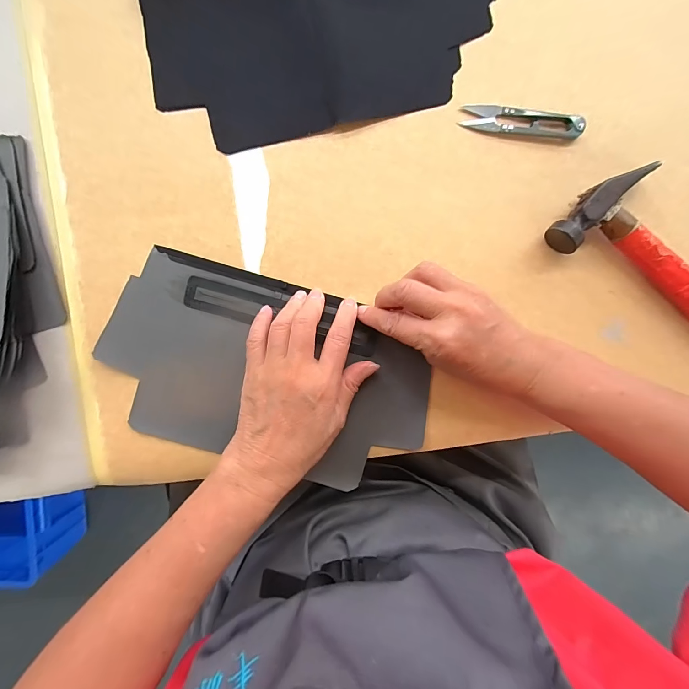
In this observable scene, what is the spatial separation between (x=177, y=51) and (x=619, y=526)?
1.489m

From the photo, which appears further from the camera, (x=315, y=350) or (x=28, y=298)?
(x=28, y=298)

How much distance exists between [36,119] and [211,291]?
8.47 inches

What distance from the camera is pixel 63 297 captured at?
318 millimetres

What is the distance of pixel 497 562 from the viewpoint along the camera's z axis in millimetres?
237

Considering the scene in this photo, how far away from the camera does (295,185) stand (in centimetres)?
31.5

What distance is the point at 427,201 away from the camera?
312 millimetres

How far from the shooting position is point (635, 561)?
1040mm

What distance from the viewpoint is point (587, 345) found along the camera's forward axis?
311 mm

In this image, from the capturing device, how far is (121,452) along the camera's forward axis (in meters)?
0.321

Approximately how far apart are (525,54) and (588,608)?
16.72 inches

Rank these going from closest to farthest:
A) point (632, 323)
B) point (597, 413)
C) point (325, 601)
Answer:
point (325, 601) → point (597, 413) → point (632, 323)

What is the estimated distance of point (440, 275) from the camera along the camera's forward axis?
0.866 ft

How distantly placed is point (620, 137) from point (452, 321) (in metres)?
0.241

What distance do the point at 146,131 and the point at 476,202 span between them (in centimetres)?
30.0

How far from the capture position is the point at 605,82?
305 mm

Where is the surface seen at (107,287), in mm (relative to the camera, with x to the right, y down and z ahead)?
(-215, -52, 318)

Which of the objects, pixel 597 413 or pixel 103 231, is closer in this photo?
pixel 597 413

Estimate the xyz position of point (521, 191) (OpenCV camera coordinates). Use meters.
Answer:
(0.156, -0.134, 0.308)

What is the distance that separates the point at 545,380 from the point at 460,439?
95 mm

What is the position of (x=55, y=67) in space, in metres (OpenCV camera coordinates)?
(-0.256, -0.246, 0.310)

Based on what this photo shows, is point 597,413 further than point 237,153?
No

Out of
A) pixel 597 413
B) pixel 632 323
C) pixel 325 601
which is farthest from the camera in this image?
pixel 632 323
